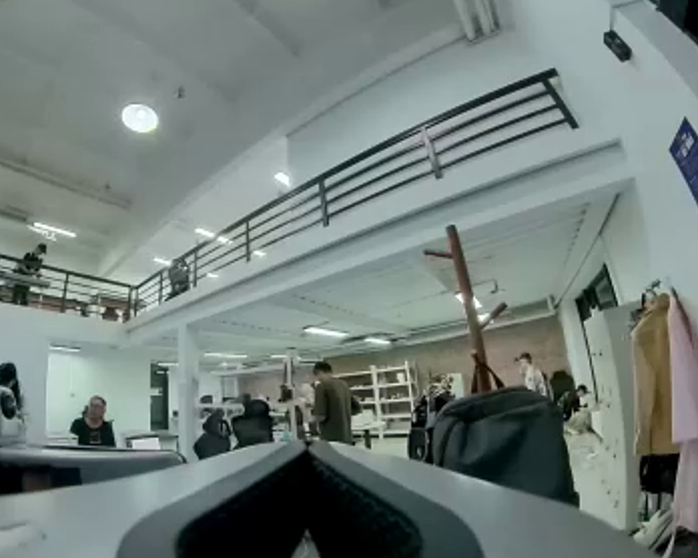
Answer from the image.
How far is the point at (263, 93) from where the picture was taken? Give it in m. Around 4.41 m.
Work out which of the point at (422, 89) and the point at (323, 296) is closer to the camera. The point at (422, 89) is in front.
So how far is the point at (263, 93) from the point at (398, 388)? Give it in m. Straight line: 6.45 m.
Check whether the distance from the camera to the point at (333, 422) exceeds 1 m. Return a boolean. True
